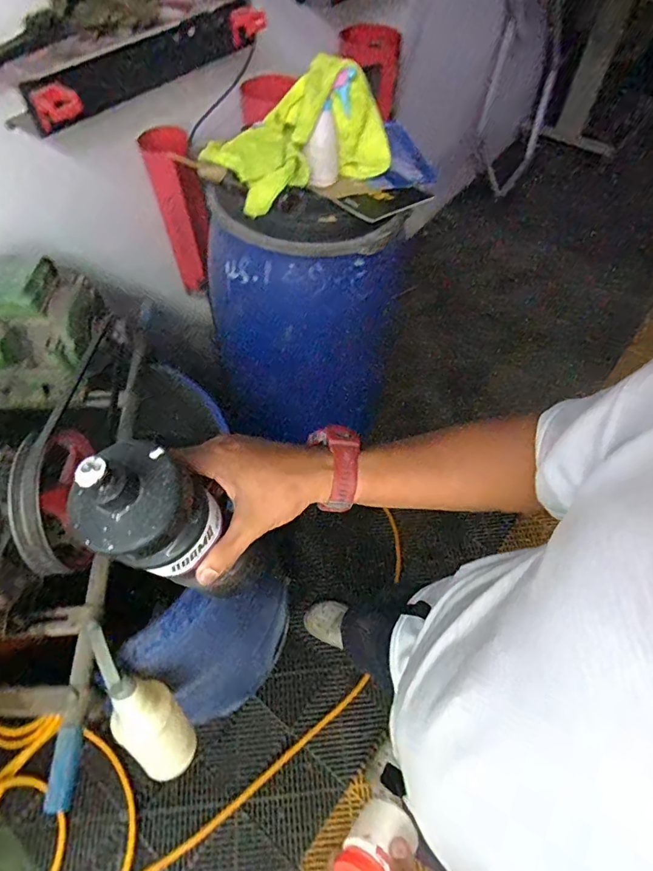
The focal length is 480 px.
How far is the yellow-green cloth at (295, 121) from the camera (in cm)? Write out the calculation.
Opposite edges: (243, 210), (376, 102)
Real span ≈ 32.1 cm
Span in pixels = √((376 - 243)² + (210 - 102)²) = 171 px
Depth = focal length × real span / span in pixels = 480 × 32.1 / 171 = 90.1 cm
